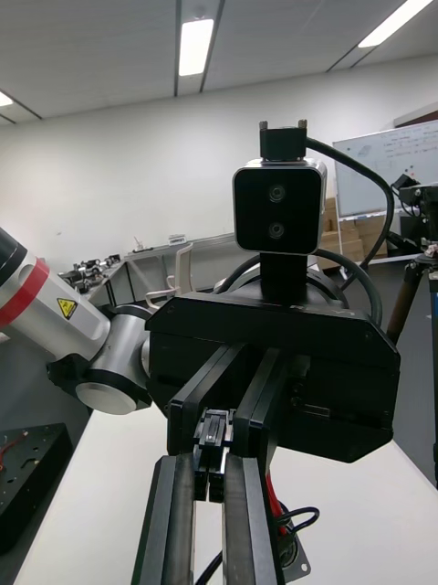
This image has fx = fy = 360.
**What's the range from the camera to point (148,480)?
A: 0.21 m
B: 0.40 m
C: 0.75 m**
C

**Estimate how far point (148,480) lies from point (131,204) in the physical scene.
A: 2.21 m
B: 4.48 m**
B

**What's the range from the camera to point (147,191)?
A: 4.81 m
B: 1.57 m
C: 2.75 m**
A

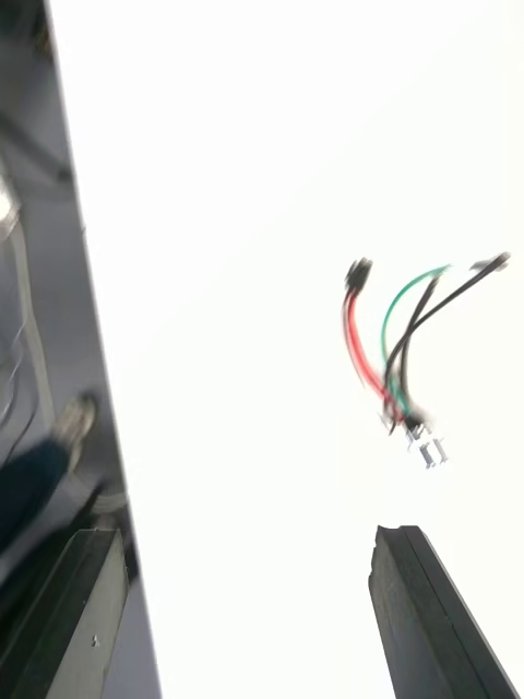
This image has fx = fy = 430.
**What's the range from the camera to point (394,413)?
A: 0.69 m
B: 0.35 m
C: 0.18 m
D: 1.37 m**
B

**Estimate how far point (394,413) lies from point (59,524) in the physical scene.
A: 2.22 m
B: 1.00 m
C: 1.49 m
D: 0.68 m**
C

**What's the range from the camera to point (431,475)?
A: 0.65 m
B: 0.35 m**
B

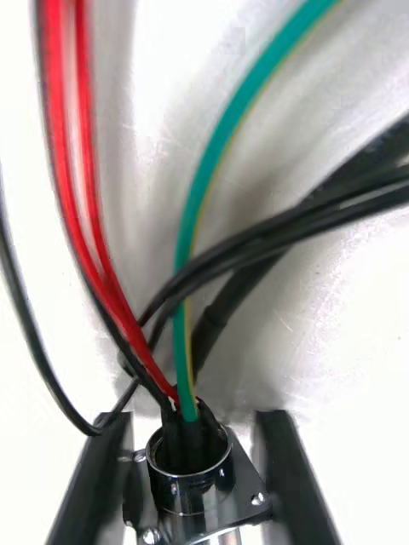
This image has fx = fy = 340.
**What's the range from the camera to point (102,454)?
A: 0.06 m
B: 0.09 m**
B

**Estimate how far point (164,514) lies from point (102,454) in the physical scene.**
0.02 m

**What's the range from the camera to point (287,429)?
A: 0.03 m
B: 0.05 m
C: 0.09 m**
C

